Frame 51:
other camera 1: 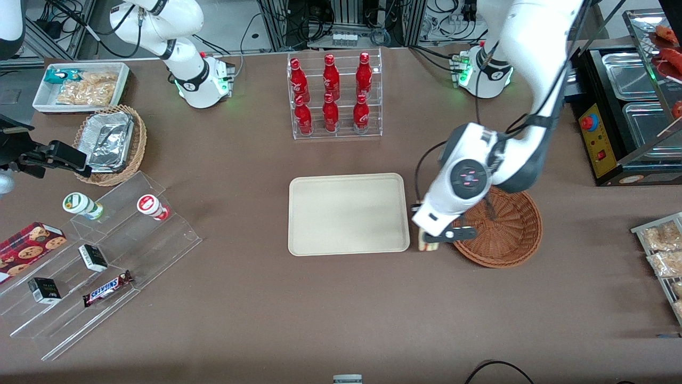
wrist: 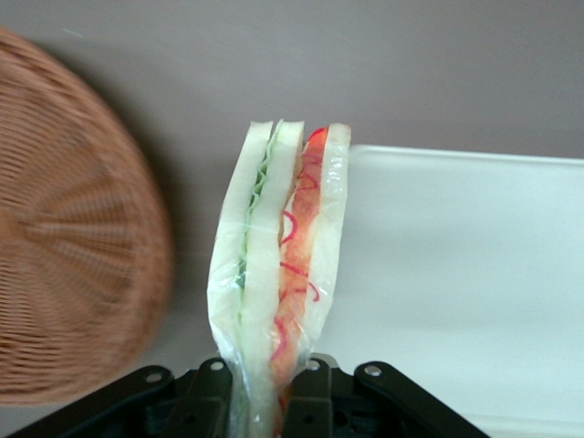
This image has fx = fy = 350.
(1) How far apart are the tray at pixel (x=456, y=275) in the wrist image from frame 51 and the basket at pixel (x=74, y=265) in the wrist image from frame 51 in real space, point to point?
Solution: My estimate is 323 mm.
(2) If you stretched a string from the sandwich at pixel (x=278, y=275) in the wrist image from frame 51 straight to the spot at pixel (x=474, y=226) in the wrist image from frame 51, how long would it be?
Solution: 222 mm
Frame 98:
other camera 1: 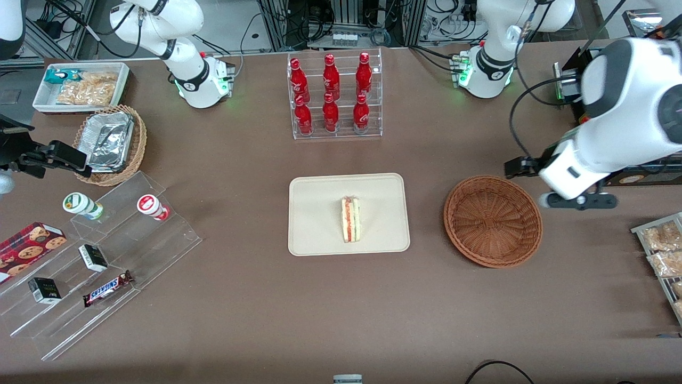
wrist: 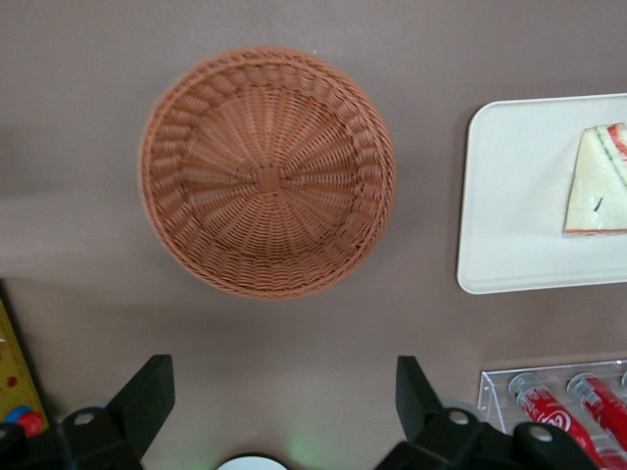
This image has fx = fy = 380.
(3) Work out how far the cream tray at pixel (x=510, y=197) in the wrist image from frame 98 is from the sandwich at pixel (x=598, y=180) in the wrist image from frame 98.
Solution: Estimated: 119 mm.
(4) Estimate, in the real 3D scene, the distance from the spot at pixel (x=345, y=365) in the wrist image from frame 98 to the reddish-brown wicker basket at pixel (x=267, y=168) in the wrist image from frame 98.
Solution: Close to 330 mm.
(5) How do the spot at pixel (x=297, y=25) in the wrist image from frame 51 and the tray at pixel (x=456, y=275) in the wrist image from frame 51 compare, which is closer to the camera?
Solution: The spot at pixel (x=297, y=25) in the wrist image from frame 51 sits closer.
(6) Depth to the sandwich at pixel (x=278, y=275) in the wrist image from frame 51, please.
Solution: Roughly 123 mm from the viewpoint.
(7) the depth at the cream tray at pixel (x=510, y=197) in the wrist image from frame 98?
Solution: Looks like 511 mm.
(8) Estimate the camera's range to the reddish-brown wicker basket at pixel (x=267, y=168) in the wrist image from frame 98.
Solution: About 472 mm from the camera.
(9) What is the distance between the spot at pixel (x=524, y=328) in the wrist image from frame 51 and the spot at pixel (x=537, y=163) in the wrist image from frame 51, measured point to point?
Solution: Looks like 146 mm.
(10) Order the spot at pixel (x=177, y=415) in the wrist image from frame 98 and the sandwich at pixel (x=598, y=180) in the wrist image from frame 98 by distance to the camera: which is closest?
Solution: the sandwich at pixel (x=598, y=180) in the wrist image from frame 98
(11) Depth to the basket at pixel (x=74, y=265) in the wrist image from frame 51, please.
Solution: Estimated at 297 mm.
